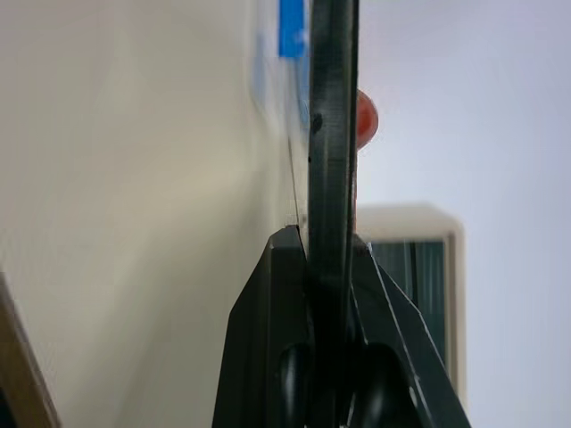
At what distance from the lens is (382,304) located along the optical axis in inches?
2.56

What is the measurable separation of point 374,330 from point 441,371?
0.013 metres

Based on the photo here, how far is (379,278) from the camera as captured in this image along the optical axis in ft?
0.232

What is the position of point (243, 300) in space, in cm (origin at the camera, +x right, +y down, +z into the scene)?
(-0.8, 1.7, 6.9)

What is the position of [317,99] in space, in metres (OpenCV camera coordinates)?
(0.005, -0.019, 0.059)

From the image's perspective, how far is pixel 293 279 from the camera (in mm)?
68

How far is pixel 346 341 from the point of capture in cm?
6.3

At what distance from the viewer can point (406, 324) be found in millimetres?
63

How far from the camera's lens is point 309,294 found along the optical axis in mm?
63

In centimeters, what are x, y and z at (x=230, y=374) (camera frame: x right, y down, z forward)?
(-0.9, 2.6, 5.8)

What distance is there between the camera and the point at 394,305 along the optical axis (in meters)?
0.066

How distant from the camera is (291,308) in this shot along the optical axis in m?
0.062

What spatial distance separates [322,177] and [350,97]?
0.014m

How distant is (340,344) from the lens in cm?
6.2
